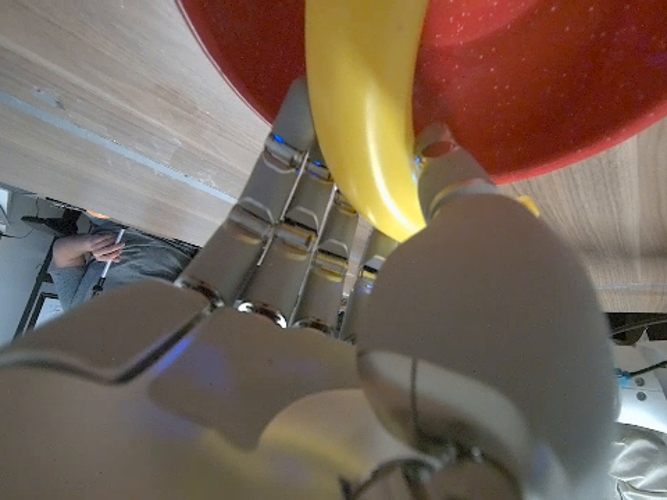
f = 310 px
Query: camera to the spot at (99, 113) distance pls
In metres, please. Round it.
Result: 0.26
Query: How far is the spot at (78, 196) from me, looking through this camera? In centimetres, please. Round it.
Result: 45
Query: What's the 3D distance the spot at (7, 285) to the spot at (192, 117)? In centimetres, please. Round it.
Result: 213
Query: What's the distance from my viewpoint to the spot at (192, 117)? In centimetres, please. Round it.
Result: 24
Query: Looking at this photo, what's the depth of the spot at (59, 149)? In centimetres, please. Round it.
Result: 33
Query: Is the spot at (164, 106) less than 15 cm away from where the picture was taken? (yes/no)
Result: no
